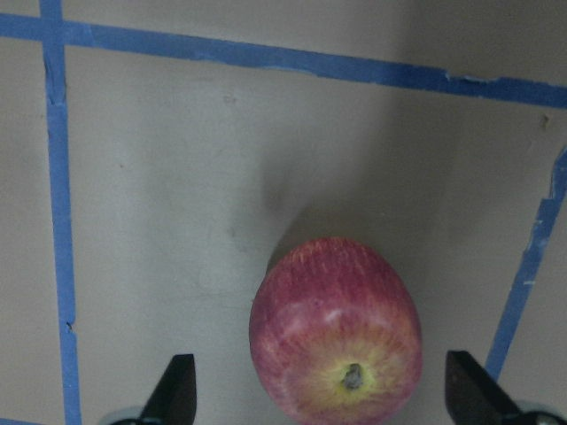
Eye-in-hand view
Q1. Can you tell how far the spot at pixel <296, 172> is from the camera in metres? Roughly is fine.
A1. 0.20 metres

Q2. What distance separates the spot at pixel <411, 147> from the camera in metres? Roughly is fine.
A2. 0.19 metres

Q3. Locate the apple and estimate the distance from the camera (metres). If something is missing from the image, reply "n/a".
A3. <336, 329>, 0.15 metres

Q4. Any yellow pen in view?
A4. no

